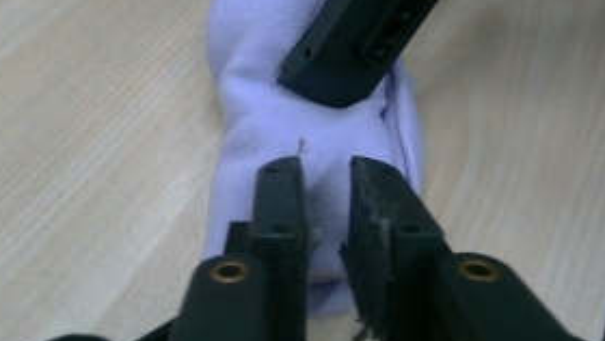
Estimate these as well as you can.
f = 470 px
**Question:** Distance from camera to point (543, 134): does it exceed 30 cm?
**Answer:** no

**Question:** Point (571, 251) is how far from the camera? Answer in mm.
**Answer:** Roughly 134 mm from the viewpoint.

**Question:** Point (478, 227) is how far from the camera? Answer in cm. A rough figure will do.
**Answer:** The depth is 13 cm.

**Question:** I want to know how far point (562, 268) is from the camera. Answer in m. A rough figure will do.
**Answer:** 0.13 m, roughly.

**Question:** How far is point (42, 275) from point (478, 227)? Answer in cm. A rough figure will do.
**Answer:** roughly 12 cm

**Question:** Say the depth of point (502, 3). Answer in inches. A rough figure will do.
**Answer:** About 7 in from the camera.

